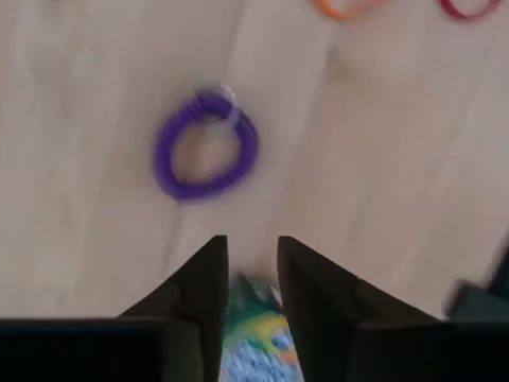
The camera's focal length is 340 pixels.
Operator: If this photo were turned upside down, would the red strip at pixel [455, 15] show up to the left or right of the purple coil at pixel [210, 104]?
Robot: left
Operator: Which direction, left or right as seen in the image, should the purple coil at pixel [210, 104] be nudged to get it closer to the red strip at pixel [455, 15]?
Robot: right
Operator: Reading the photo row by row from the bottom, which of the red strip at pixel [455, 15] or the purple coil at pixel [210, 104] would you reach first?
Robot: the purple coil
